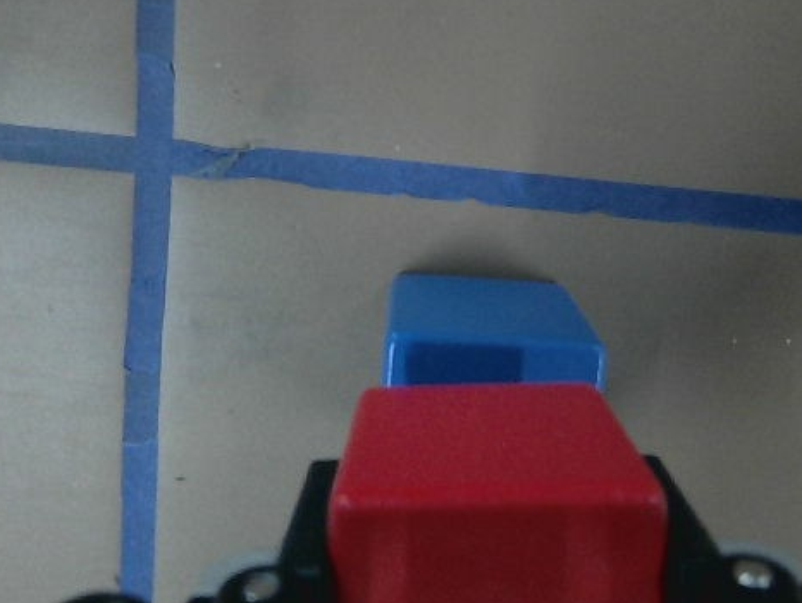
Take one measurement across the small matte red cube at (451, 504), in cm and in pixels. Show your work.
Real span ≈ 5.3 cm
Opposite edges: (331, 504), (665, 504)
Span in pixels = 665 − 331 = 334 px
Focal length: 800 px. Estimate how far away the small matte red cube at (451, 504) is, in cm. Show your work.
Distance from the camera = focal length × real span ÷ span in pixels = 800 × 5.3 ÷ 334 = 12.7 cm
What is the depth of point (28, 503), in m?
0.236
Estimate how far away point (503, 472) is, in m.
0.134
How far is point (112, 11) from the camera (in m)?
0.209
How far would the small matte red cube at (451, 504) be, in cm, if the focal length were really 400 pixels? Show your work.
Distance from the camera = focal length × real span ÷ span in pixels = 400 × 5.3 ÷ 334 = 6.3 cm
